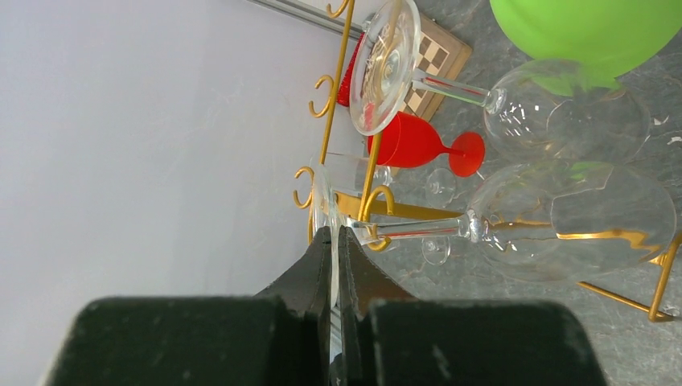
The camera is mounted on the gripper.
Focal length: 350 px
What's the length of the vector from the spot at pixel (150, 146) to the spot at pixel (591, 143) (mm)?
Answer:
750
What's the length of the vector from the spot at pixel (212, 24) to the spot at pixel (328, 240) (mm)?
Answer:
801
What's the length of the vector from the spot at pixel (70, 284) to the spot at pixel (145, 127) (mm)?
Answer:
339
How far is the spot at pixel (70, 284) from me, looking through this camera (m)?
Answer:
0.668
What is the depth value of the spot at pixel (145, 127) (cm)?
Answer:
71.4
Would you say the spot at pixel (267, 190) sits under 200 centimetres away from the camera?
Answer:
yes
